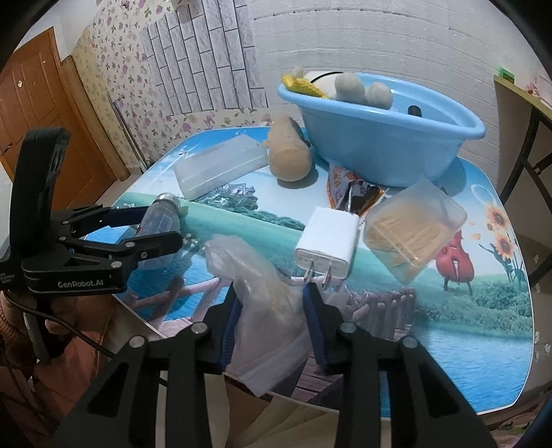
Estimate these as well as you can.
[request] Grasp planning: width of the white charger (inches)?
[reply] 1.5 in
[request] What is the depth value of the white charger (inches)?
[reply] 5.2 in
